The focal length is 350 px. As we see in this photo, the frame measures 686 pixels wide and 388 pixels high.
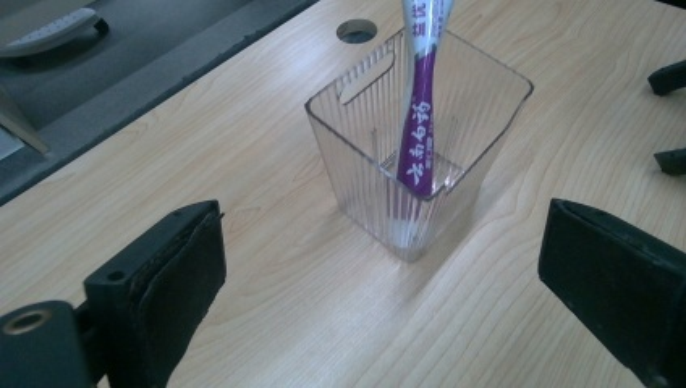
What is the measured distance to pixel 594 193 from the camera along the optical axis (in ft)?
0.923

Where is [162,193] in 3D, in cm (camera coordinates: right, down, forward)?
(-16.2, 0.0, 31.6)

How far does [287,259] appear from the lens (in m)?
0.273

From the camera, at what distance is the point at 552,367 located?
0.221m

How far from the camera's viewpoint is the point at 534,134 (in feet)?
1.036

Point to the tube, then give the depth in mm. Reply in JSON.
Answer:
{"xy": [416, 128], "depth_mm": 221}

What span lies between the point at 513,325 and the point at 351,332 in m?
0.110

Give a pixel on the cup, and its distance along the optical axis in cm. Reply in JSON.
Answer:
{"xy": [369, 186], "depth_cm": 21.4}

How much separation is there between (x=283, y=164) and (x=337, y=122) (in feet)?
0.355

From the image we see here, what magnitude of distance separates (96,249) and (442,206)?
0.922ft

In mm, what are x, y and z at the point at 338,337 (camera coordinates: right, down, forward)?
(-2, 99, 241)

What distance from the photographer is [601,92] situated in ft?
1.102

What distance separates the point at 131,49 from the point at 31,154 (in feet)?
1.829

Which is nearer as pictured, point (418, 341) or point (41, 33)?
point (418, 341)

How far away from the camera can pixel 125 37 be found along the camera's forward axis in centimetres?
145.6

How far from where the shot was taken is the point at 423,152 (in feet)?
0.746

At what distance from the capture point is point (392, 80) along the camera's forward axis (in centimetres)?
24.5

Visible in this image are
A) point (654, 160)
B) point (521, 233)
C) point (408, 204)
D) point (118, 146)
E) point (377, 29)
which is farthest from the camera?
point (377, 29)

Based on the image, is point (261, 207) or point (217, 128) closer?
point (261, 207)
